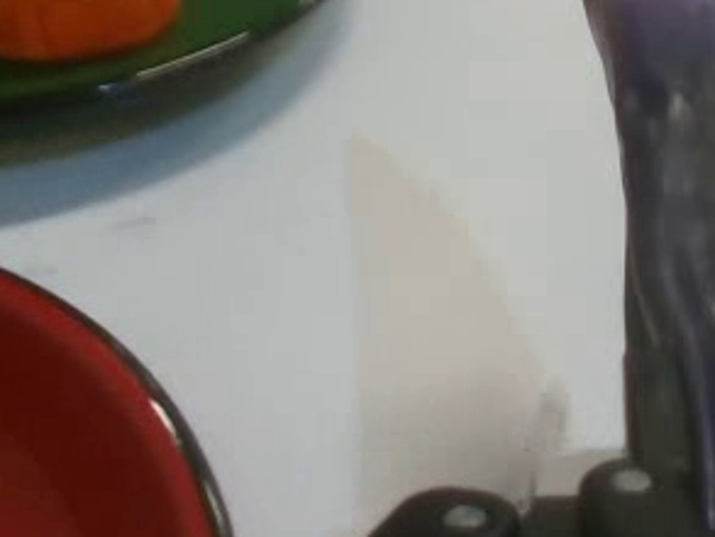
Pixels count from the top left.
The camera's distance to pixel <301, 303> comes out to 350 mm.
Pixel <140, 198> sits 380 mm from the camera.
Comparing pixel <655, 91> with pixel <359, 220>, the object at greater depth is pixel <359, 220>.
The estimated distance from pixel <359, 220> to pixel <140, 198> is 56 mm.
Out of pixel <262, 133> and pixel <52, 374>, closest to the camera is pixel <52, 374>.
